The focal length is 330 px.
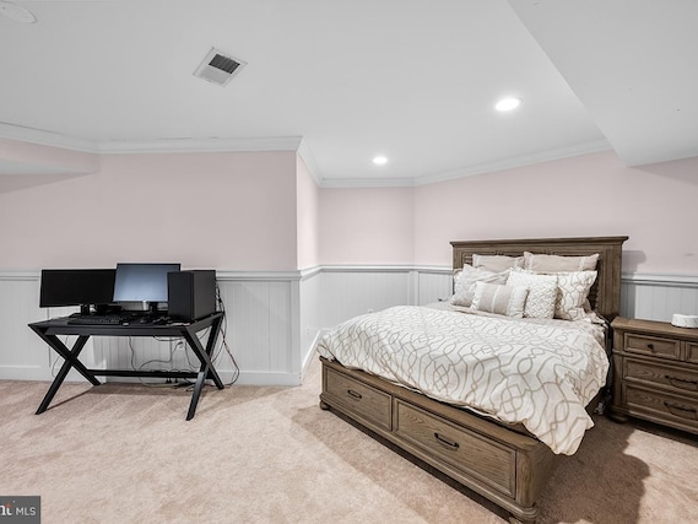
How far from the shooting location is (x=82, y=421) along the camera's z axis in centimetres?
251

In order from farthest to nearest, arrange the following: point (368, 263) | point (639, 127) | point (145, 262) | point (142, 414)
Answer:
point (368, 263) → point (145, 262) → point (142, 414) → point (639, 127)

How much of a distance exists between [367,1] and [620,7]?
92cm

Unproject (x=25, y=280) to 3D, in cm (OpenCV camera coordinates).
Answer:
(-320, 18, 323)

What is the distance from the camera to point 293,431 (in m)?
2.36

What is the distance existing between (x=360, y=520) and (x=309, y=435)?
2.68 ft

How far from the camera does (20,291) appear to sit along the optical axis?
325 centimetres

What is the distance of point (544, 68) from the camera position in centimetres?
186

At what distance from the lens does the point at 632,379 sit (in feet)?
7.85

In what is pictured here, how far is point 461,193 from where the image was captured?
4.09 m

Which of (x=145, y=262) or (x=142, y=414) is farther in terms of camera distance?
(x=145, y=262)

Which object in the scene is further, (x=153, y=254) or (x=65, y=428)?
(x=153, y=254)

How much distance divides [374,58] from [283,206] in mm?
1640

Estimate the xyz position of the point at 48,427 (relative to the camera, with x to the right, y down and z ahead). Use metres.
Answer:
(-2.23, 1.23, 2.43)

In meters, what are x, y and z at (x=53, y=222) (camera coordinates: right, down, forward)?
(-2.88, -0.38, 3.19)

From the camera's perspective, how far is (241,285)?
3164 mm

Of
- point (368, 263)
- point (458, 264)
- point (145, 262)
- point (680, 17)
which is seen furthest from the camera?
point (368, 263)

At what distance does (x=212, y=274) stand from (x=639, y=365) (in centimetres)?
345

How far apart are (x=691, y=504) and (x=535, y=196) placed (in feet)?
8.73

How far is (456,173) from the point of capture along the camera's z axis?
409cm

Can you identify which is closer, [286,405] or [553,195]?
[286,405]

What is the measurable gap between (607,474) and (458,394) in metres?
1.05

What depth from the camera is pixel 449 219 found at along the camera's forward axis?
421 cm
